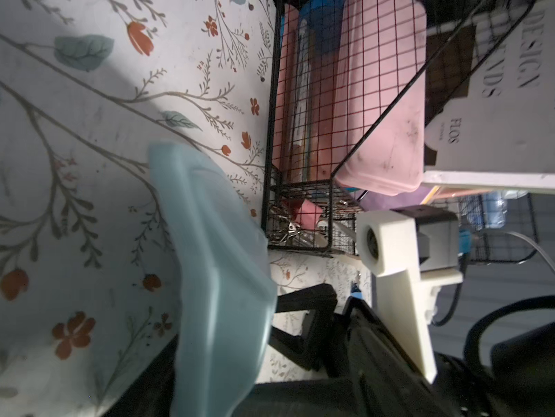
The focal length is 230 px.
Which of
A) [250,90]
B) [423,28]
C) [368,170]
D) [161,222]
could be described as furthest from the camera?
[423,28]

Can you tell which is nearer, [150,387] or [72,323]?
[150,387]

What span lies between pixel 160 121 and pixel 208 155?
41mm

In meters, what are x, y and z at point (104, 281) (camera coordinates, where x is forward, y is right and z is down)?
(0.113, -0.086, 0.034)

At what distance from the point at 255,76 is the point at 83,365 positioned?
0.245 meters

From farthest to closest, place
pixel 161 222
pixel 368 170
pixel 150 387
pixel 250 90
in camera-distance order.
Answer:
pixel 250 90 → pixel 368 170 → pixel 161 222 → pixel 150 387

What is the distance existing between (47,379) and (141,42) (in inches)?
6.45

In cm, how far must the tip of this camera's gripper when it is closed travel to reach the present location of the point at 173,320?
8.2

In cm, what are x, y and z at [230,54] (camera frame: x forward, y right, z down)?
(20.6, -4.2, -12.8)

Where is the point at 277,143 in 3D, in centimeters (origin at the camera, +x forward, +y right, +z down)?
(25.4, 0.0, -6.6)

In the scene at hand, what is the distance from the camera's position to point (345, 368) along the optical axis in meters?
0.084

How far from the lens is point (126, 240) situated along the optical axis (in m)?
0.123

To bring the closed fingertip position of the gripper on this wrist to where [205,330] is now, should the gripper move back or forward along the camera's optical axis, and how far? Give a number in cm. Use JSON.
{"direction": "back", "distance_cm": 2.9}

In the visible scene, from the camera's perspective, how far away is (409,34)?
0.793ft

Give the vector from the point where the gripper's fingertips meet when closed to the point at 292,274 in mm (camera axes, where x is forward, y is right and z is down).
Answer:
(197, 21, 26)

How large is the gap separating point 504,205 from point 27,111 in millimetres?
444

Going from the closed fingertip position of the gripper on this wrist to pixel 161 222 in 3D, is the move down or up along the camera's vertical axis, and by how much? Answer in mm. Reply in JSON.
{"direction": "up", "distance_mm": 42}

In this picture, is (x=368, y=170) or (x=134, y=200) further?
(x=368, y=170)

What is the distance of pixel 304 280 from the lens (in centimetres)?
32.5

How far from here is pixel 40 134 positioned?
95 mm

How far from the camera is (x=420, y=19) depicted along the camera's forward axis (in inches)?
9.91

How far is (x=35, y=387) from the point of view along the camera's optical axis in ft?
0.296

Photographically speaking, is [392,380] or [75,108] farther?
[75,108]

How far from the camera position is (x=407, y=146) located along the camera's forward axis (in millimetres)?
226

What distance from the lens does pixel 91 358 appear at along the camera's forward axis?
0.349ft

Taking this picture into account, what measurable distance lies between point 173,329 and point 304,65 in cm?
26.5

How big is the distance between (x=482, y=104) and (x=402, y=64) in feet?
0.297
